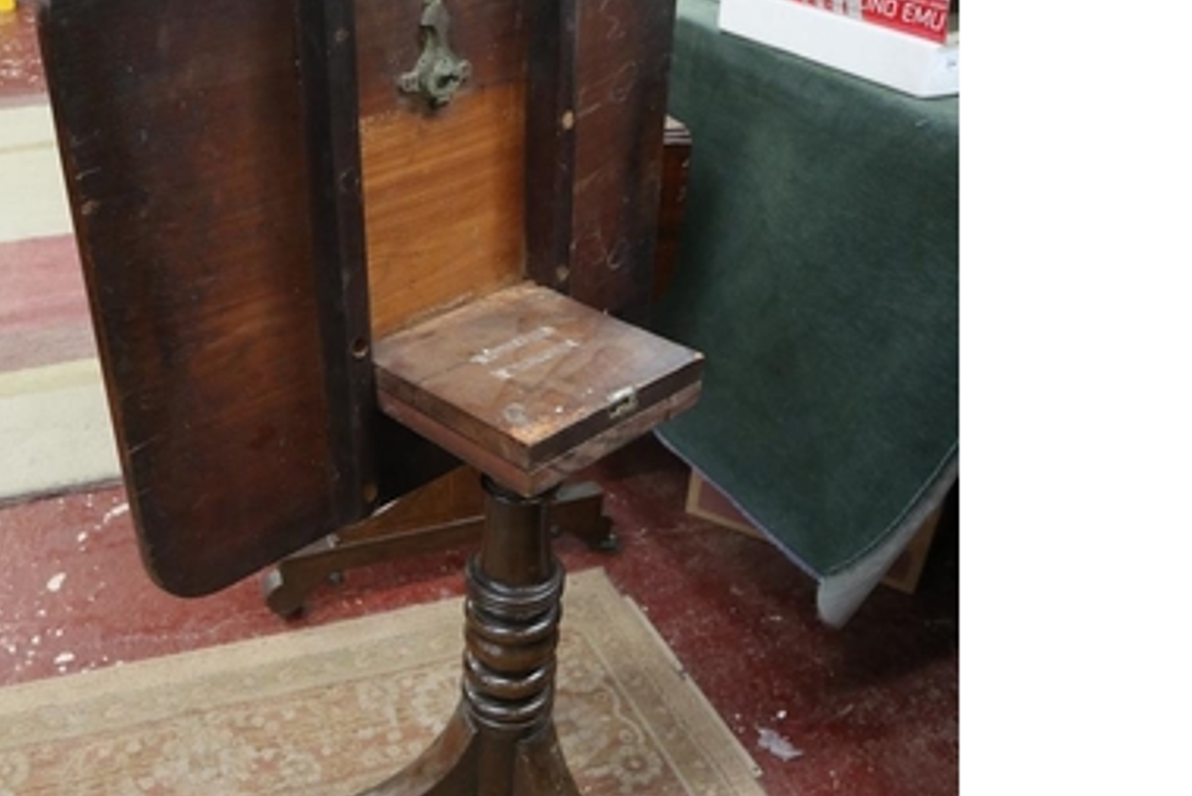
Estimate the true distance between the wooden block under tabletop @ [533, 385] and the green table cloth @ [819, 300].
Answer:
~0.63 metres
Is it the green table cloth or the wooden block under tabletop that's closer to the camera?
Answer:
the wooden block under tabletop
